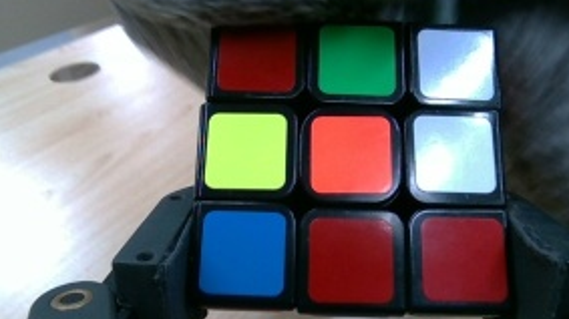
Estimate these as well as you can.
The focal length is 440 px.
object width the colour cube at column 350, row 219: 0.061 m
